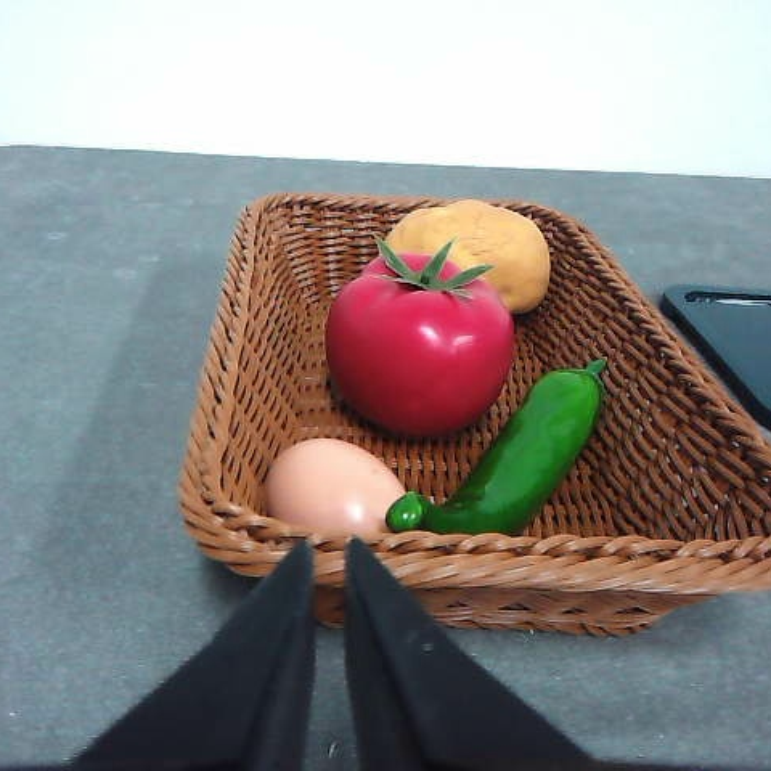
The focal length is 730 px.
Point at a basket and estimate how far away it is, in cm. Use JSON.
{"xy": [240, 355], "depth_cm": 28.5}
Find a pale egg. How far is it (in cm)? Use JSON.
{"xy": [333, 487], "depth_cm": 24.1}
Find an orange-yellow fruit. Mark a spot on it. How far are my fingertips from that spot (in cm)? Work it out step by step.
Where the fingertips would meet: at (335, 561), depth ≈ 12.3 cm
Orange-yellow fruit: at (482, 248), depth ≈ 37.8 cm
Ahead = object depth - fingertip depth = 37.8 - 12.3 = 25.5 cm
Right of the fingertips ≈ 7.8 cm
Down from the fingertips ≈ -10.1 cm
Distance = √(ahead² + right² + down²) = √(25.5² + 7.8² + (-10.1)²) = 28.5 cm
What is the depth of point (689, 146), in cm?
73.0
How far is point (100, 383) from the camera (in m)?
0.372
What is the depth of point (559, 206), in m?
0.639
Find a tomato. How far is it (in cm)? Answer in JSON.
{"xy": [418, 344], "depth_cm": 29.0}
